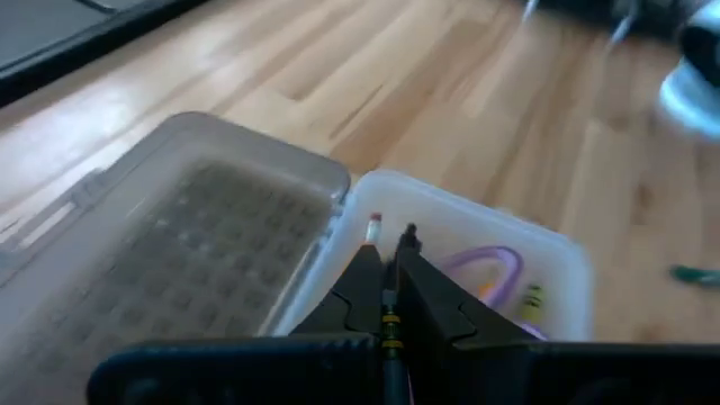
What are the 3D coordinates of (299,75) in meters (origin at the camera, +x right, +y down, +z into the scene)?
(-0.060, -0.123, 0.346)

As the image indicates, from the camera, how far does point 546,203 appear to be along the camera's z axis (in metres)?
0.269

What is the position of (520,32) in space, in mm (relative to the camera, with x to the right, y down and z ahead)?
(189, -208, 433)

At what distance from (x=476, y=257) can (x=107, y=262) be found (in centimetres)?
21.9

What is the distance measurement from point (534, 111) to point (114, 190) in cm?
34.3

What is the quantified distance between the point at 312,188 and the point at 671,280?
245 millimetres

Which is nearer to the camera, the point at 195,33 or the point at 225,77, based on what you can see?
the point at 225,77

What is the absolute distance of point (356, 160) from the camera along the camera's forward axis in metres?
0.283

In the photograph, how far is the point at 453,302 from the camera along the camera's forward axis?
7.3cm

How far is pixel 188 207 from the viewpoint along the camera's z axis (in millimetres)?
237

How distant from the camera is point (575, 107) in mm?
349

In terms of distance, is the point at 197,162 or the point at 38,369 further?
the point at 197,162

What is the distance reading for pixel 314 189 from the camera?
25.4 cm

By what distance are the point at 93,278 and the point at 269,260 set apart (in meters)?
0.096

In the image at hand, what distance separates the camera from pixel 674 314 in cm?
22.2

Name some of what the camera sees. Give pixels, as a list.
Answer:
- pencil (389, 321)

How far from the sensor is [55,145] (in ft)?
0.886

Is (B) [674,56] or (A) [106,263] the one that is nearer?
(A) [106,263]
